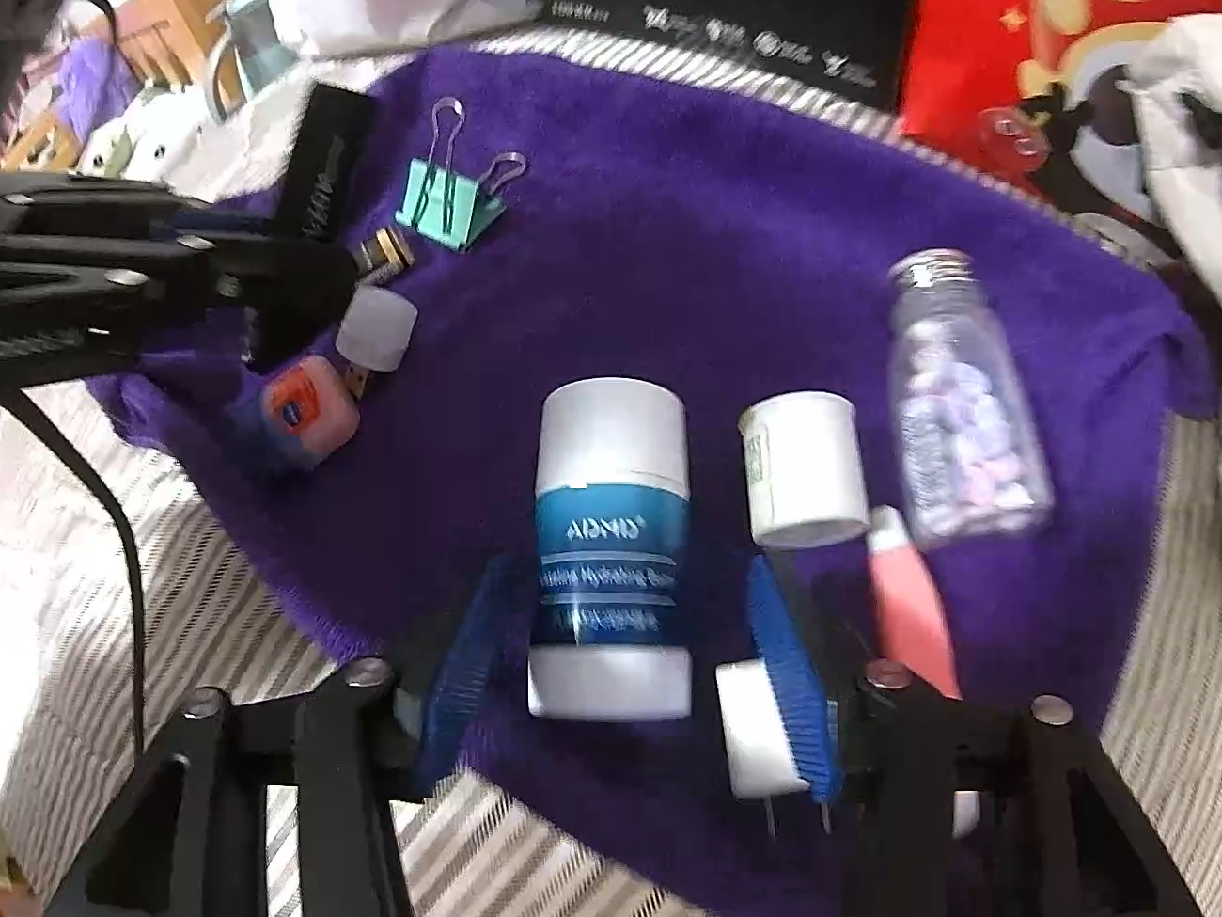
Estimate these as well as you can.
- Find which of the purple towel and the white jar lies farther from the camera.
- The purple towel.
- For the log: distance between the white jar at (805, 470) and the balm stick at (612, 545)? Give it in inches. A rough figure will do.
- About 2 in.
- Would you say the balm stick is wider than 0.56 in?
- Yes.
